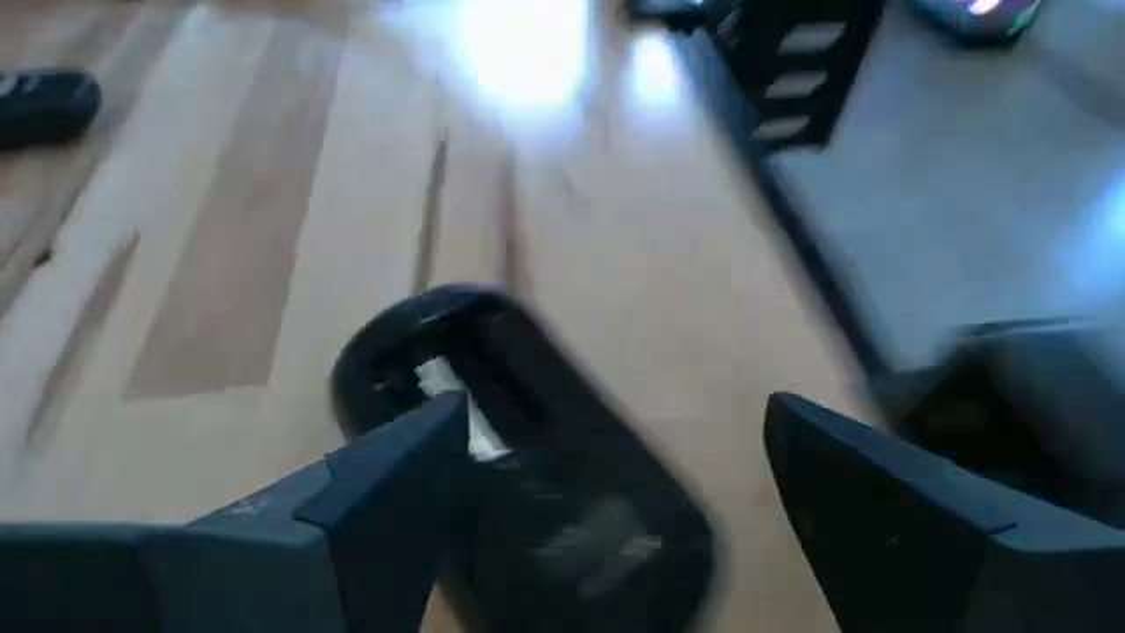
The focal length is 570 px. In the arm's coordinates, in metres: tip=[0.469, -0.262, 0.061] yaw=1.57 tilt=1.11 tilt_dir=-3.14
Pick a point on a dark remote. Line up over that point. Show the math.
Dark remote: pixel (48, 97)
Going straight down, the gripper lands at: (612, 494)
Gap right in the image ≈ -0.255 m
Gap up in the image ≈ 0.197 m
Image right, in the arm's axes = (cos(yaw), sin(yaw)) = (cos(1.57), sin(1.57)) = (0.001, 1.000)
Image up, in the arm's axes = (-sin(yaw), cos(yaw)) = (-1.000, 0.001)
Move = gap right · image right + gap up · image up = -0.255 · (0.001, 1.000) + 0.197 · (-1.000, 0.001) = (-0.197, -0.255) m
Goal = tip + move = (0.469, -0.262) + (-0.197, -0.255) = (0.272, -0.517) m
Length of the move = √((-0.197)² + (-0.255)²) = 0.322 m
Lined up before the move (within 0.02 m)? 0.322 ≥ 0.02, so no
